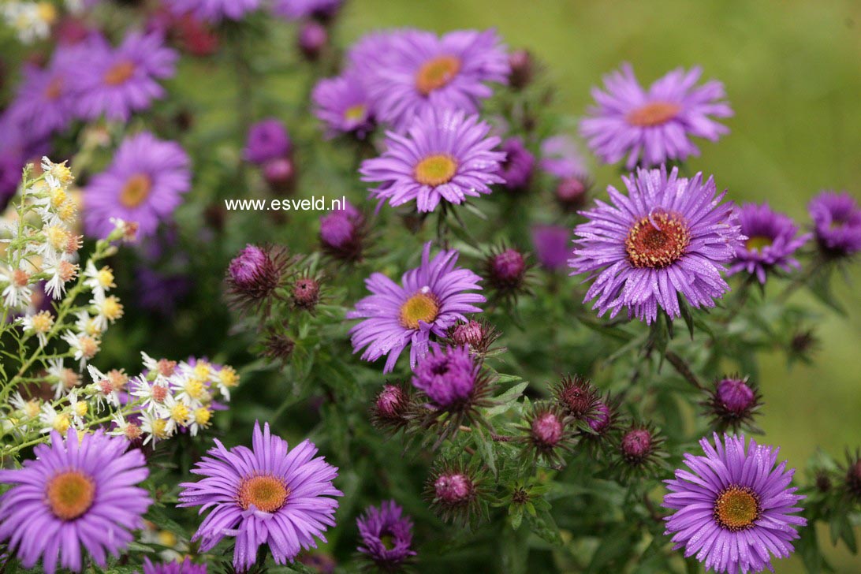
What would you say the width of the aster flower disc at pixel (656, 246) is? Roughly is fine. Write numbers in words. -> Four centimetres.
